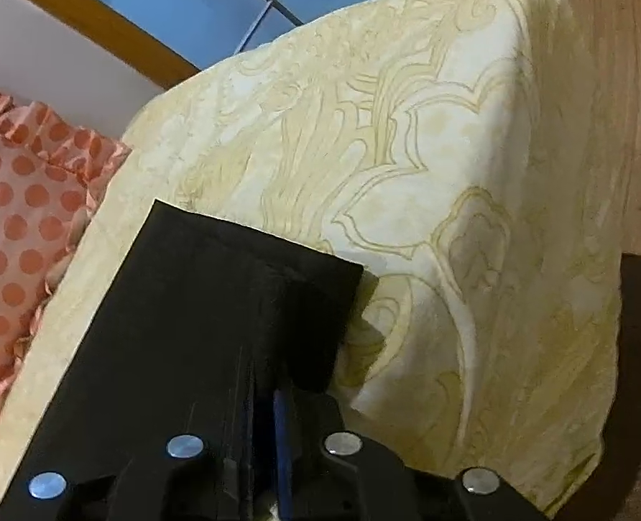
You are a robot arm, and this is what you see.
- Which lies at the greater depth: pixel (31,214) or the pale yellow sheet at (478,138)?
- Pixel (31,214)
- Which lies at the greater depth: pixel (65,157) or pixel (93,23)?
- Pixel (93,23)
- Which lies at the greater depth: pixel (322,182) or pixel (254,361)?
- Pixel (322,182)
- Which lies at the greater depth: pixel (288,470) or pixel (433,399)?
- Pixel (433,399)
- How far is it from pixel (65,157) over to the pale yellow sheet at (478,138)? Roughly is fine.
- About 51 centimeters
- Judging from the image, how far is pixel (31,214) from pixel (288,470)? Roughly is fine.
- About 47 centimeters
